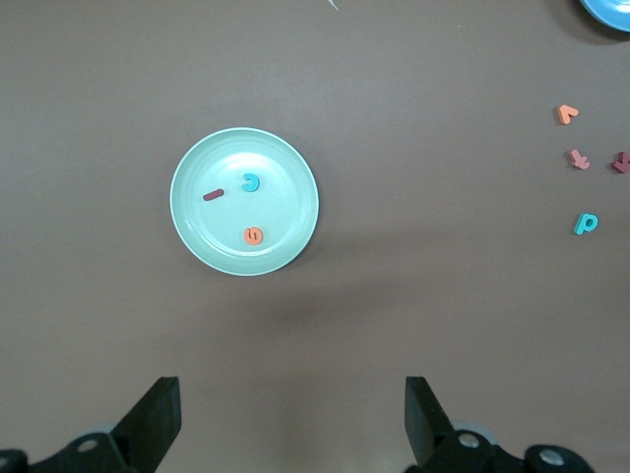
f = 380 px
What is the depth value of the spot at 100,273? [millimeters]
548 mm
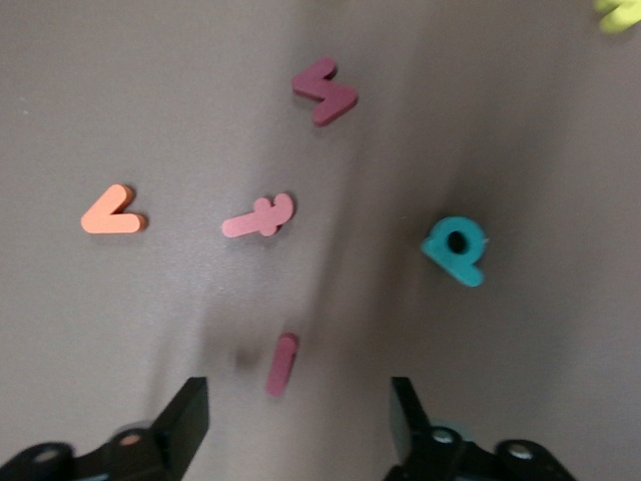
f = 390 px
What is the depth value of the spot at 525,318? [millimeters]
189 mm
